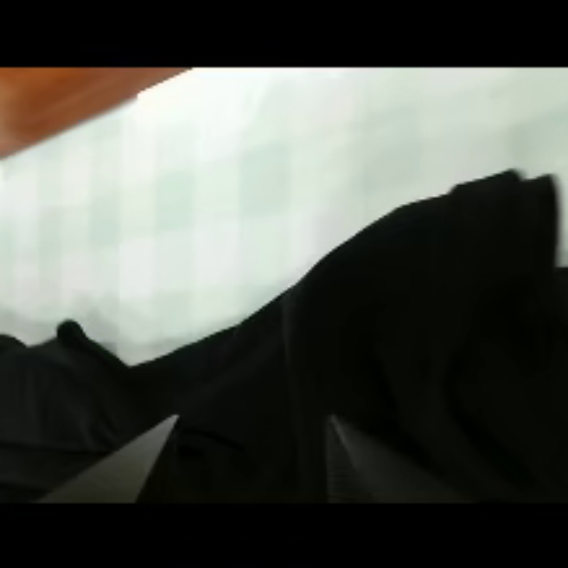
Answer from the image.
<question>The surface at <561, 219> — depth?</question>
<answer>25.3 centimeters</answer>
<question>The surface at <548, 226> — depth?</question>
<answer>25.3 centimeters</answer>
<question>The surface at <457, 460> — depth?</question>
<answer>25.5 centimeters</answer>
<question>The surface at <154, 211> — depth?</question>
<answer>41.5 centimeters</answer>
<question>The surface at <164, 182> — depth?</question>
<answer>40.9 centimeters</answer>
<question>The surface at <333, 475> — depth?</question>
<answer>18.3 centimeters</answer>
